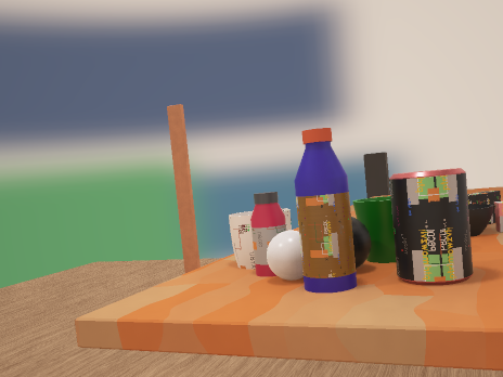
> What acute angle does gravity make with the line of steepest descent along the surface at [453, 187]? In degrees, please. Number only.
0
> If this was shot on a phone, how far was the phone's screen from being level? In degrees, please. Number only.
89
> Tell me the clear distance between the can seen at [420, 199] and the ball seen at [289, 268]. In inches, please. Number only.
3
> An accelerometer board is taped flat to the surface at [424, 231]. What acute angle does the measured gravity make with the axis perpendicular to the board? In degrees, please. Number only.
90
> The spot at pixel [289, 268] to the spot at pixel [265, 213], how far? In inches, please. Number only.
3
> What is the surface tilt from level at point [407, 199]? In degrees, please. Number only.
90
